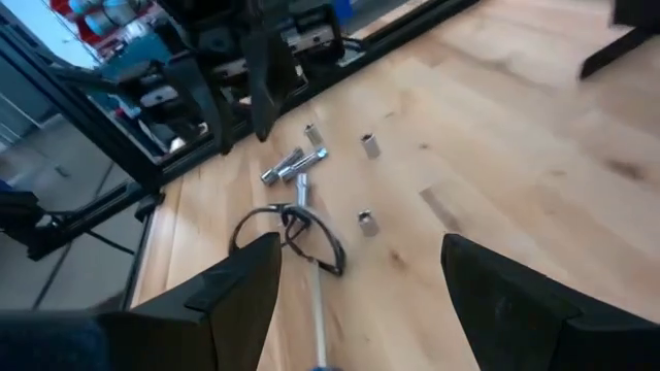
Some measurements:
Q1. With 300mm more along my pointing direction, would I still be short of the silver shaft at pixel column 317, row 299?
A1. no

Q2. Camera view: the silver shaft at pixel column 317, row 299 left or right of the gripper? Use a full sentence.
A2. Compared with the jaws, the silver shaft at pixel column 317, row 299 is off to the left.

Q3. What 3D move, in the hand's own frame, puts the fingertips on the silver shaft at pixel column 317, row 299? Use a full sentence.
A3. The fingertips will meet the silver shaft at pixel column 317, row 299 after a gripper-frame move of 24mm left, 142mm down and 146mm forward.

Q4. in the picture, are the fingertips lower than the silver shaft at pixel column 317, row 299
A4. No.

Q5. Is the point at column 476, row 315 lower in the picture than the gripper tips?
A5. Yes.

